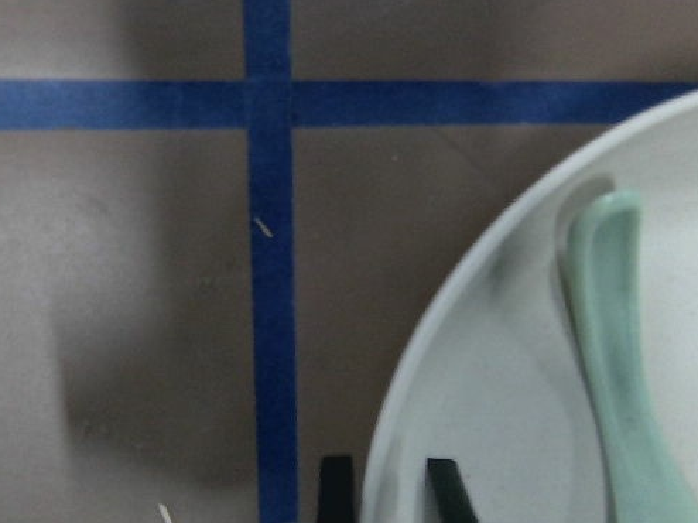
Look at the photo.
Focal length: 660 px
Estimate depth: the point at [510, 332]. Say it as you would aloud.
=> One hundred seventy-three millimetres
closer to camera: the point at [157, 62] or the point at [218, 484]?
=> The point at [157, 62]
How far is the point at [139, 6] from me, looking through this camera? Say it as you would aloud.
=> One hundred forty-two millimetres
Depth check: which is nearer the camera, the point at [52, 167] or the point at [646, 496]?
=> The point at [52, 167]
